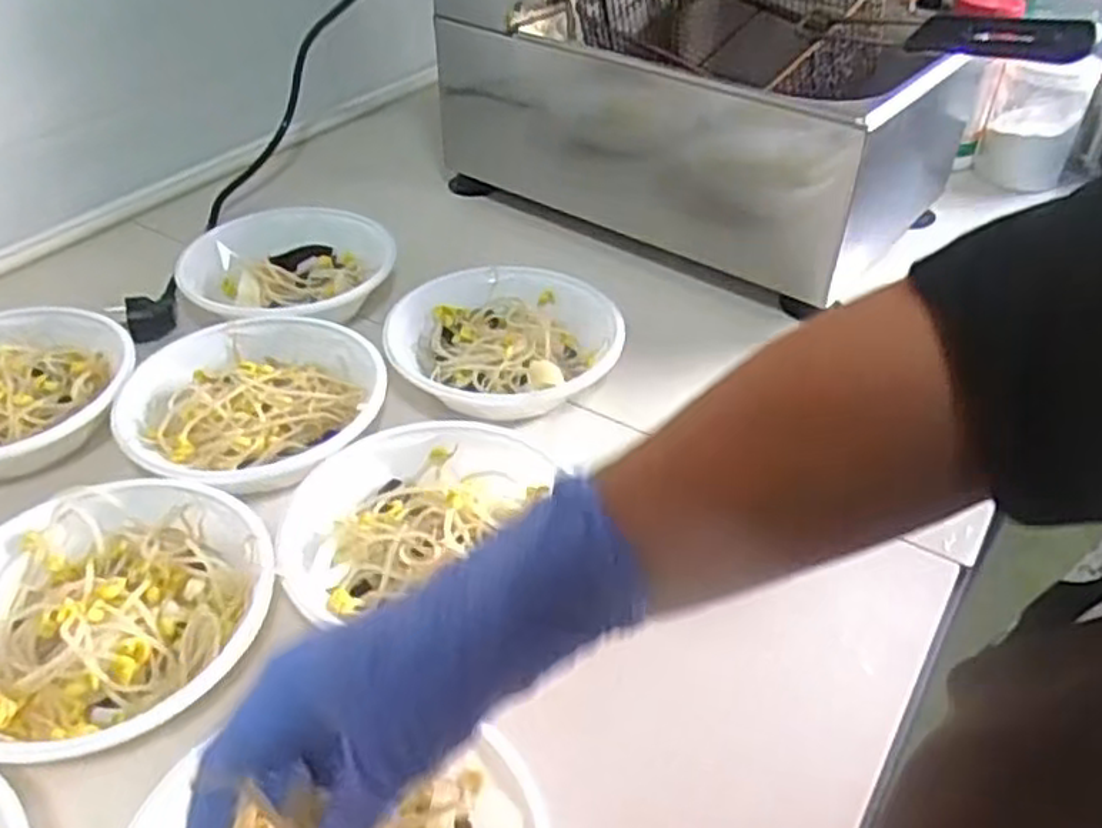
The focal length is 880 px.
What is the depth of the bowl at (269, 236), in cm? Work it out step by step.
Edges: (174, 268), (395, 264)
Real span: about 18.5 cm
Span in pixels = sqrt((395 - 174)^2 + (268 - 264)^2) = 221 px
Distance from the camera = focal length * real span / span in pixels = 880 * 18.5 / 221 = 73.7 cm
